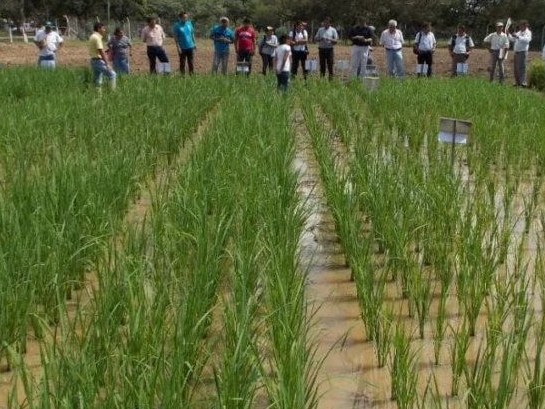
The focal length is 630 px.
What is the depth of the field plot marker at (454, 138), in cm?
373.8
